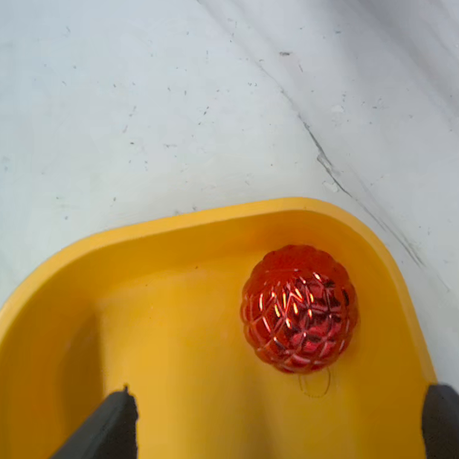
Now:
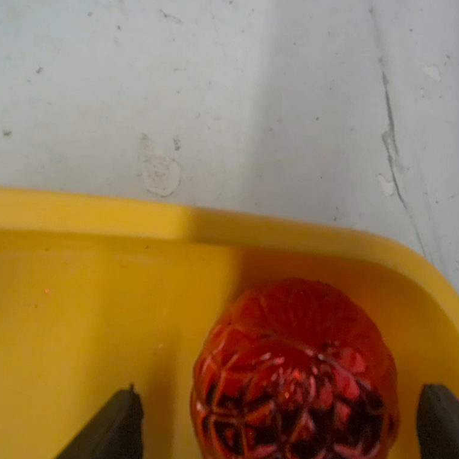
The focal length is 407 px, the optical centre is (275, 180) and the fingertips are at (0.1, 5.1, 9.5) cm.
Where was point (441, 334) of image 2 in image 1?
[359, 243]
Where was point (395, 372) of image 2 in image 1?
[344, 270]
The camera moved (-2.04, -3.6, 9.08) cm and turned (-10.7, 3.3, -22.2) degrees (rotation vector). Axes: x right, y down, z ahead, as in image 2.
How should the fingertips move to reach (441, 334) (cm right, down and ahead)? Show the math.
In image 1: (359, 243)
Lens distortion: small
Without the rotation = (359, 243) rotated by (10.7, -3.3, 22.2) degrees = (319, 190)
Disparity in y = 190 - 334 = -144 px
Pixels from centre = 190 - 180 = 10 px
Depth = (focal length * move down - pixels from centre * move ahead) / disparity = (407 * (-3.6) - 10 * 9.08) / (-144) = (-1465.2 - 90.8) / (-144) = -1556 / (-144) = 10.8 cm
Right of the camera ≈ 4.4 cm
Down from the camera ≈ 3.8 cm
Offset = (right, down, depth) - fingertips = (4.4, 3.8, 10.8) - (0.1, 5.1, 9.5) = (4.3, -1.3, 1.3) cm
Between the fingers? no
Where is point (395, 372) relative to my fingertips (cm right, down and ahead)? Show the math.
In image 1: (344, 270)
Lens distortion: small
Without the rotation = (344, 270) rotated by (10.7, -3.3, 22.2) degrees = (296, 208)
Disparity in y = 208 - 372 = -164 px
Pixels from centre = 208 - 180 = 28 px
Depth = (focal length * move down - pixels from centre * move ahead) / disparity = (407 * (-3.6) - 28 * 9.08) / (-164) = (-1465.2 - 254.24) / (-164) = -1719.44 / (-164) = 10.5 cm
Right of the camera ≈ 3.1 cm
Down from the camera ≈ 4.6 cm
Offset = (right, down, depth) - fingertips = (3.1, 4.6, 10.5) - (0.1, 5.1, 9.5) = (3.0, -0.5, 1.0) cm
Between the fingers? maybe
